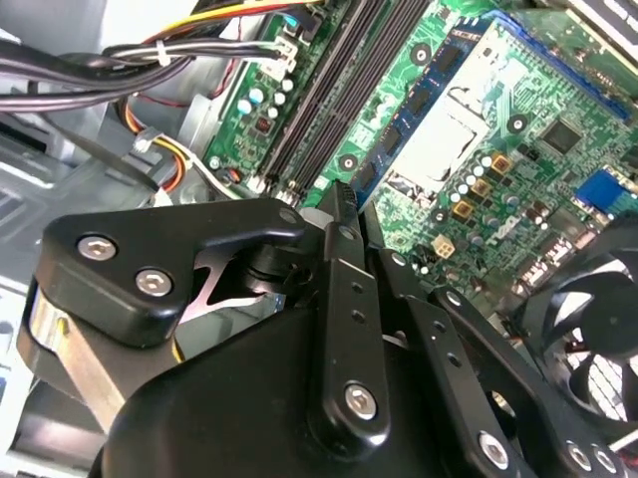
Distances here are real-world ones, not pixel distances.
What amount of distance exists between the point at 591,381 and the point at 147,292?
0.718 feet

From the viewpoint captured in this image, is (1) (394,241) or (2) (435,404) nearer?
(2) (435,404)

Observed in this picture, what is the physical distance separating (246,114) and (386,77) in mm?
84

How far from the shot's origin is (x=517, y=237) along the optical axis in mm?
281

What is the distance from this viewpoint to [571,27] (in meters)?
0.157

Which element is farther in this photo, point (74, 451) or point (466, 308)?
point (74, 451)

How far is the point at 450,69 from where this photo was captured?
15.0cm

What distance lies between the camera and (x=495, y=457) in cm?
6.6

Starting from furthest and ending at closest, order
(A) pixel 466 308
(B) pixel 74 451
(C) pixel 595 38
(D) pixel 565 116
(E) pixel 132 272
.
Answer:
(D) pixel 565 116, (B) pixel 74 451, (C) pixel 595 38, (A) pixel 466 308, (E) pixel 132 272

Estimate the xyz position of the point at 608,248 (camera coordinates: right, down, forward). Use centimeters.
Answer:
(16.0, 0.7, 21.4)

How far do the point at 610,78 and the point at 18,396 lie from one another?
28.3 cm

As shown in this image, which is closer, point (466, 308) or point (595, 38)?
point (466, 308)

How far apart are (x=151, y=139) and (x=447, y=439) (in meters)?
0.208

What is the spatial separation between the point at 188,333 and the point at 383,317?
0.692 feet

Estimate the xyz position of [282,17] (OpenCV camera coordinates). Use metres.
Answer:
(-0.018, -0.110, 0.198)

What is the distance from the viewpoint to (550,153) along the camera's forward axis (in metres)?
0.249

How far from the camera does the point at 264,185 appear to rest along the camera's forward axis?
0.246 meters

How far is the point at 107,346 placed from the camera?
0.070m

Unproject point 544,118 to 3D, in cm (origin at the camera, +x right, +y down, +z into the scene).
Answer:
(13.8, -7.2, 23.8)

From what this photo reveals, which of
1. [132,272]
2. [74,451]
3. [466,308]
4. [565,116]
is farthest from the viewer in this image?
[565,116]

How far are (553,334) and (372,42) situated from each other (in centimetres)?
19.4

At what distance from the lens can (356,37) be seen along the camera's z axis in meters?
0.211

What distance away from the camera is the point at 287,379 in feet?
0.236
